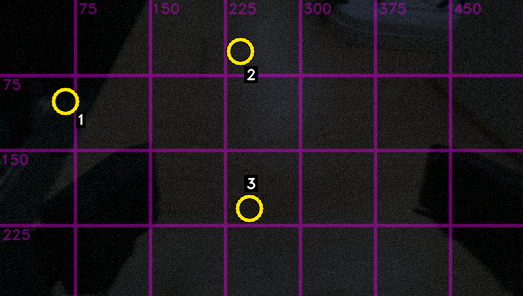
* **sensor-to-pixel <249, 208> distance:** 14 centimetres.
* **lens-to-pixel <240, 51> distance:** 27 centimetres.
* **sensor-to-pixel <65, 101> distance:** 132 centimetres.
